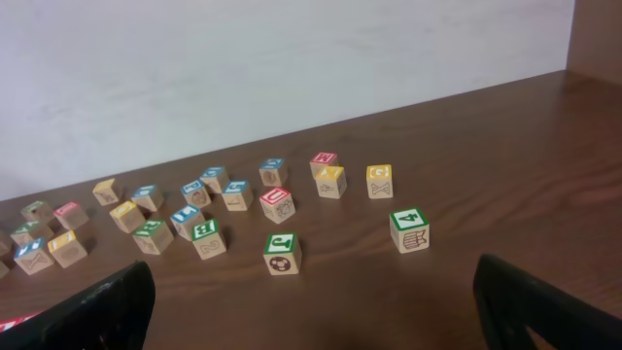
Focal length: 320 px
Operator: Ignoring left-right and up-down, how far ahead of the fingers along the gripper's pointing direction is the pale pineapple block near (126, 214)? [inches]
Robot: 11.6in
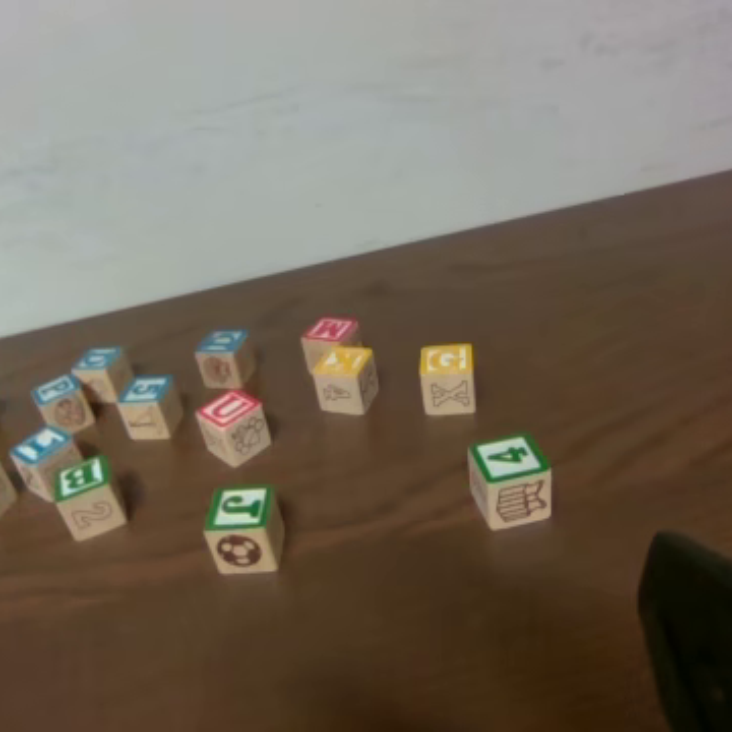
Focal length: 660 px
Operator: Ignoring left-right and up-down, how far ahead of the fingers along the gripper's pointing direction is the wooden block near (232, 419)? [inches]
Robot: 10.3in
